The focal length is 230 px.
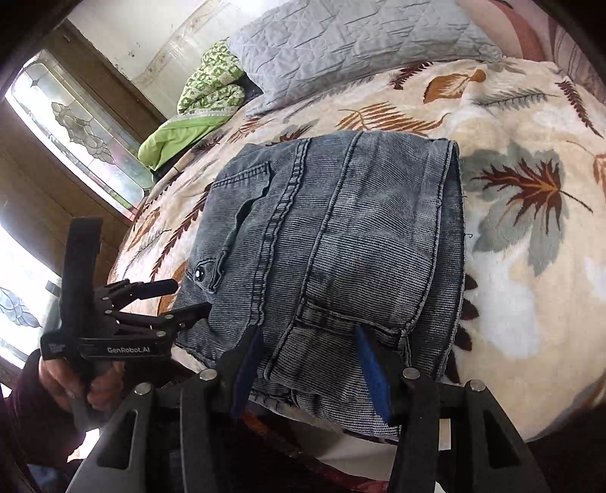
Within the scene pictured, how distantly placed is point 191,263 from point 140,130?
126.1cm

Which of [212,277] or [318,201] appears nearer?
[318,201]

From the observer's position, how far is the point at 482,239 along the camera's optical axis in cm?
12.3

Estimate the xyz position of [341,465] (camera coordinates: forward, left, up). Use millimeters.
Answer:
(369, -75, -430)

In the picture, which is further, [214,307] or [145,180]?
[145,180]

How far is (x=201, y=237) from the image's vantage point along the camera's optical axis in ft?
0.716

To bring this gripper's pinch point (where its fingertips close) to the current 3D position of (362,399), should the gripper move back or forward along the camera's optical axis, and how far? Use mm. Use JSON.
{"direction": "back", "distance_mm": 29}

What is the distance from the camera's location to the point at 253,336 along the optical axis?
10.6 cm

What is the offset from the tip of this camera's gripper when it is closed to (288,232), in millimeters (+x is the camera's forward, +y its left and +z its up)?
(20, 13, 59)

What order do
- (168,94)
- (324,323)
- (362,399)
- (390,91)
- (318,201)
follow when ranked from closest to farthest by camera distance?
1. (362,399)
2. (324,323)
3. (318,201)
4. (390,91)
5. (168,94)

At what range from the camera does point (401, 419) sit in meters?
0.058

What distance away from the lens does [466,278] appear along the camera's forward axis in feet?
0.393

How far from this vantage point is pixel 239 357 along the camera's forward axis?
0.293 feet

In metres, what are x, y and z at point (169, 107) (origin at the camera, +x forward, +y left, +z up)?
(0.945, 0.804, 0.937)

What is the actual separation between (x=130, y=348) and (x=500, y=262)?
0.255 m

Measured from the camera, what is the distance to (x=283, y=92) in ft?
1.407

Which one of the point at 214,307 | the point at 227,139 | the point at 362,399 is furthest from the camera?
the point at 227,139

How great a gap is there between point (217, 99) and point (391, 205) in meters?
0.765

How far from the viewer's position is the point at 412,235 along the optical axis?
0.401ft

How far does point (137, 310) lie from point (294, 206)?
13.57 inches

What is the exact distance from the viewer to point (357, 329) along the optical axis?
4.38 inches

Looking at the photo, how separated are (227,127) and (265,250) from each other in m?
0.648

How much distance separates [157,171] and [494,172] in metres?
0.901

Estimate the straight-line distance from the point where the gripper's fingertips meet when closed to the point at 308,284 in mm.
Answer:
27

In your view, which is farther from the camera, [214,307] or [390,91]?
[390,91]

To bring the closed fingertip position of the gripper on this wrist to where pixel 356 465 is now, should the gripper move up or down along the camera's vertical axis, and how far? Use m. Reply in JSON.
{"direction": "down", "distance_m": 0.388}

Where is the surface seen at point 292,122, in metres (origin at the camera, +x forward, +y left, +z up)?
(0.388, 0.028, 0.281)
